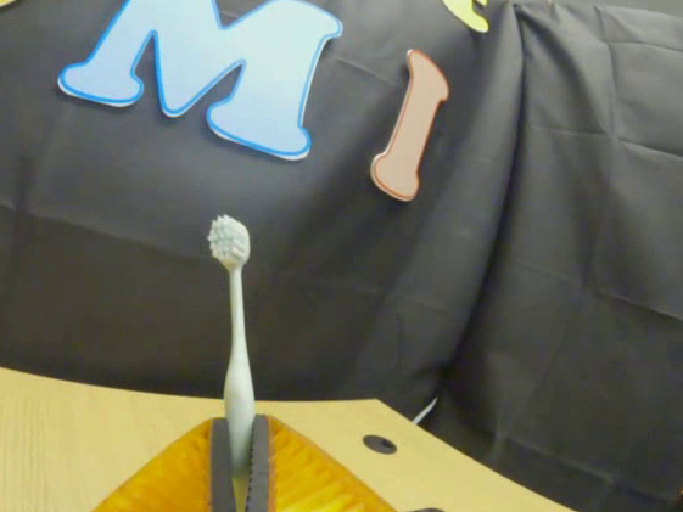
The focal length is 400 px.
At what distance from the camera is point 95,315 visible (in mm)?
501

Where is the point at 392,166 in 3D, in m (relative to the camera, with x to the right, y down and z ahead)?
(0.110, -0.204, 0.772)

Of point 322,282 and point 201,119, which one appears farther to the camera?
point 322,282

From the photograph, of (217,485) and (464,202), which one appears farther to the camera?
(464,202)

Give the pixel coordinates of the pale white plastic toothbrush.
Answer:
[235,332]

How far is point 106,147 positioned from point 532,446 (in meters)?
1.14

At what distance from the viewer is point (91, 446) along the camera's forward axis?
0.957 feet

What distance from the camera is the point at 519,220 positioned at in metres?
0.97

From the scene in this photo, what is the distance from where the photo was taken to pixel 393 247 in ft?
2.70

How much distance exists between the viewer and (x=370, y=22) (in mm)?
715

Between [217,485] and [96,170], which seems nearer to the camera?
[217,485]

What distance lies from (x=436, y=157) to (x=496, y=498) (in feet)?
2.55

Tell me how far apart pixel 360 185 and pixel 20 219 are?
0.60m

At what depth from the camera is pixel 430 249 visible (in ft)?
2.92

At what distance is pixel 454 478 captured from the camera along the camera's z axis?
49.0 centimetres

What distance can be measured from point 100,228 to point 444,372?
3.004ft

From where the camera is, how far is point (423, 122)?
31.93 inches

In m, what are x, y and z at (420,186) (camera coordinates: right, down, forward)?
(0.182, -0.171, 0.849)
